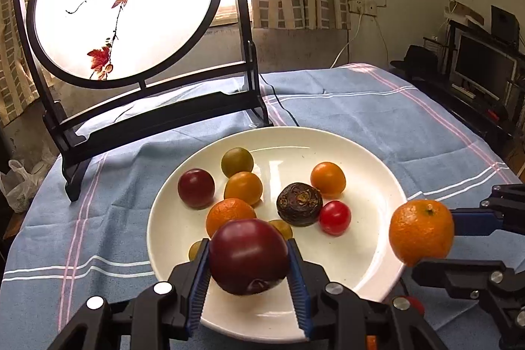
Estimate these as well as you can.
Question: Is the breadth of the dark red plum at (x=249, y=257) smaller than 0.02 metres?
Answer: nope

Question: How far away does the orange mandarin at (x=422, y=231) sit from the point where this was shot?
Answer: About 9.0 centimetres from the camera.

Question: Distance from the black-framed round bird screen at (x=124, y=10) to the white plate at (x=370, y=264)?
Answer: My estimate is 41.9 centimetres.

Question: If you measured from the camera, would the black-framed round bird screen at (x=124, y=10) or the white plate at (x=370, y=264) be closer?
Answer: The white plate is nearer the lens.

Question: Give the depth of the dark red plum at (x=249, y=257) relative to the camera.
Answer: It's about 9.2 centimetres away.

